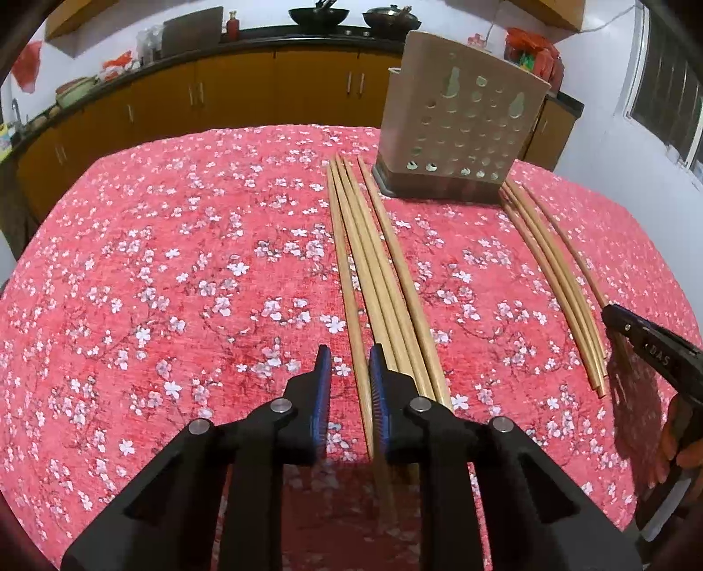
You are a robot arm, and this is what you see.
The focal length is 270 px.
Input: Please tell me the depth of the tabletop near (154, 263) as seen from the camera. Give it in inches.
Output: 6.0
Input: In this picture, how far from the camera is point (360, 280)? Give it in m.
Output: 0.160
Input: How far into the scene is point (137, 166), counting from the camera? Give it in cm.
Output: 23.6
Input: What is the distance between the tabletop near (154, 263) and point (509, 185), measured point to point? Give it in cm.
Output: 37.5
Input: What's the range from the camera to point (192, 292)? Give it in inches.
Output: 5.6
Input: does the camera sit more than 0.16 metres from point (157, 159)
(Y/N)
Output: Y
